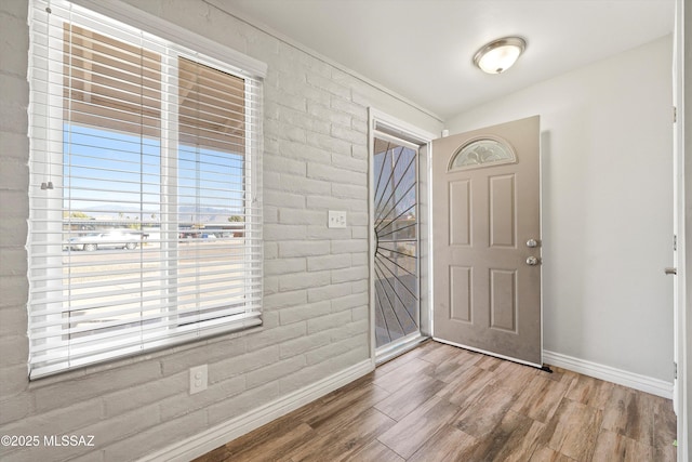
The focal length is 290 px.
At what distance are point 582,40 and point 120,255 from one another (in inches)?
121

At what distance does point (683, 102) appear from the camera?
34.9 inches

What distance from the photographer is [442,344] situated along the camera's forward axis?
9.10 ft

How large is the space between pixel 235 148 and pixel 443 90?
75.0 inches

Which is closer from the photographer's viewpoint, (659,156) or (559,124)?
(659,156)

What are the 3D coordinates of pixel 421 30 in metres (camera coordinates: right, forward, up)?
(0.48, 1.83, 1.27)

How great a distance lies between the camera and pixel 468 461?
140cm

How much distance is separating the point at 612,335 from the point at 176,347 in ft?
9.56

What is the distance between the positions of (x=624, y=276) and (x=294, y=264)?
7.81 feet

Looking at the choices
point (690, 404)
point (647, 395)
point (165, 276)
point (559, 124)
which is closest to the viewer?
point (690, 404)

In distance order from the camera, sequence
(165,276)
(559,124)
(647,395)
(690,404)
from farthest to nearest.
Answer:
(559,124) → (647,395) → (165,276) → (690,404)

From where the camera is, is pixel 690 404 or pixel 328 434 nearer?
pixel 690 404

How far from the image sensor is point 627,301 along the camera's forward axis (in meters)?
2.10

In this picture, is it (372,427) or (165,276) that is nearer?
(165,276)

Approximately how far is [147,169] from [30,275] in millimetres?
577

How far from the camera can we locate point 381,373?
7.34 ft

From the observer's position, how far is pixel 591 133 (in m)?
2.23

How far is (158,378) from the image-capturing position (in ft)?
4.29

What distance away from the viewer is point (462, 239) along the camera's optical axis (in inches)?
106

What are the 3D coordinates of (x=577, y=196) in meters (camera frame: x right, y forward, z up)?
(1.85, 2.30, 0.28)

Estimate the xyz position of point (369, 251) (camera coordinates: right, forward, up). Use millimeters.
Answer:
(182, 2262, -161)

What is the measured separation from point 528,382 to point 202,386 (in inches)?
85.4

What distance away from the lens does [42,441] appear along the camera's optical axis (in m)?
1.06
